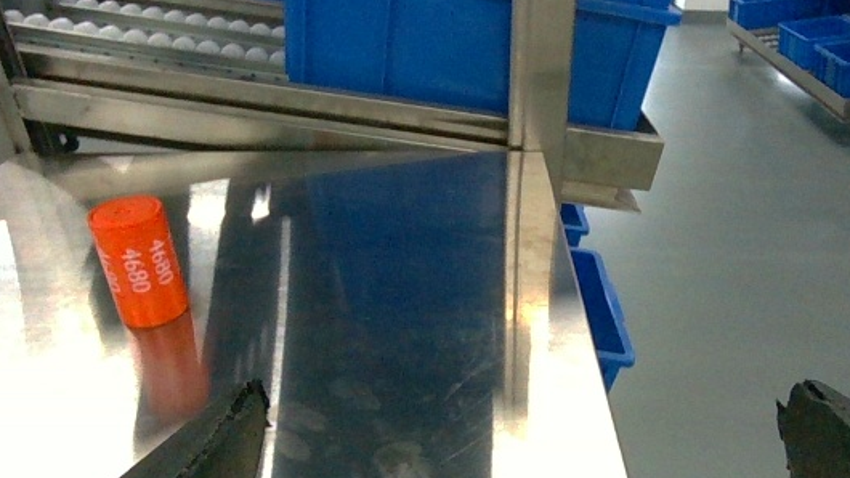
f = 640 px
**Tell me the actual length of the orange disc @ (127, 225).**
90 mm

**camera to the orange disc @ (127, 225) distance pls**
415 mm

